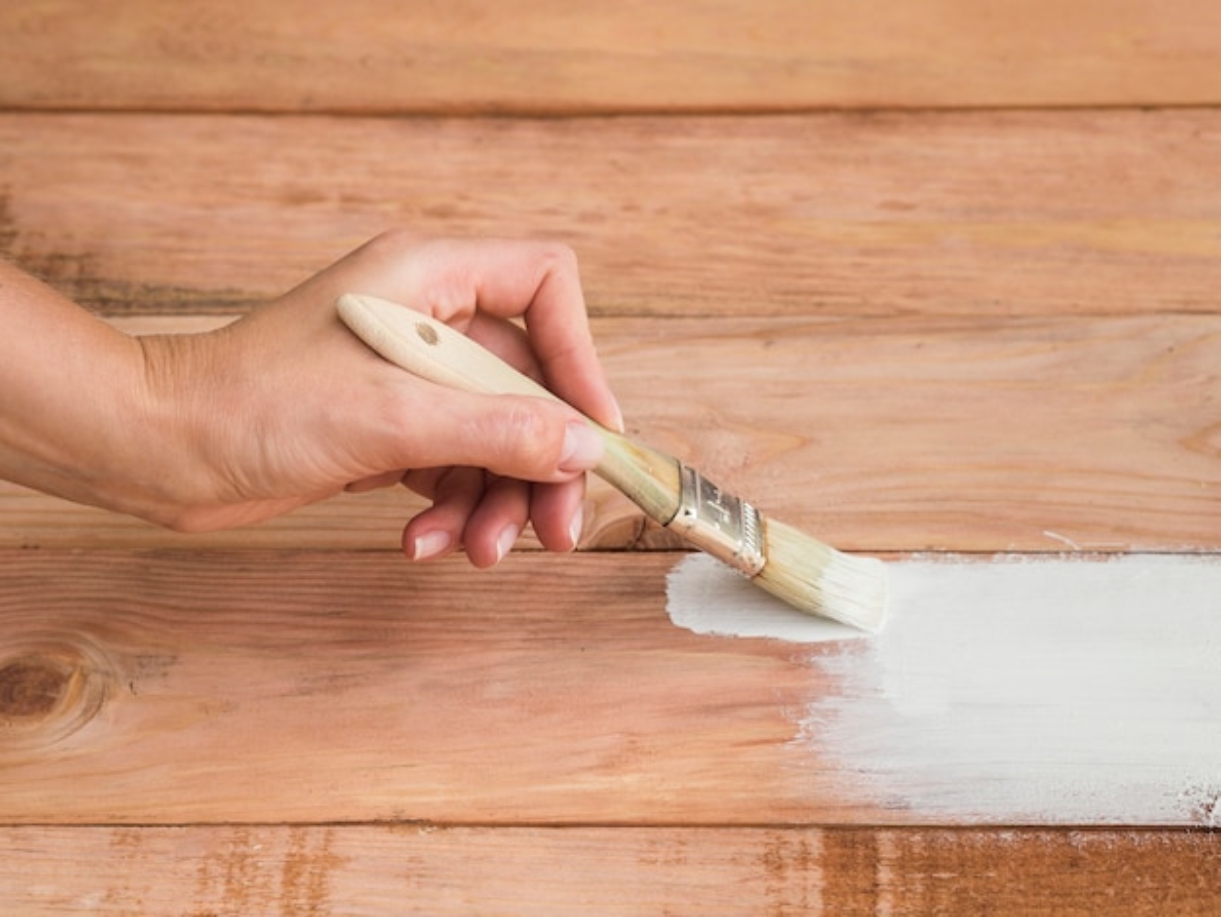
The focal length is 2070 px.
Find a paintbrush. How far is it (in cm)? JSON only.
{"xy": [644, 477], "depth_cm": 63.5}
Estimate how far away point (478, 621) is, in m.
0.677
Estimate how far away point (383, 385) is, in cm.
61.0
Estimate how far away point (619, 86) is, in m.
0.804
